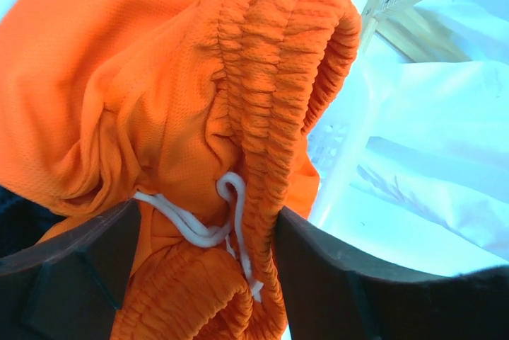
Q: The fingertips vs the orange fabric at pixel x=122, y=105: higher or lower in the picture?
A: lower
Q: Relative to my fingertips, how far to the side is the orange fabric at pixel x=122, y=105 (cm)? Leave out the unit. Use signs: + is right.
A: -3.1
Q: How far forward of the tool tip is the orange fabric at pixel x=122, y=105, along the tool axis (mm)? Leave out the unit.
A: 13
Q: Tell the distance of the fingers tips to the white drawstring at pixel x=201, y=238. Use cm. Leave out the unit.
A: 1.6
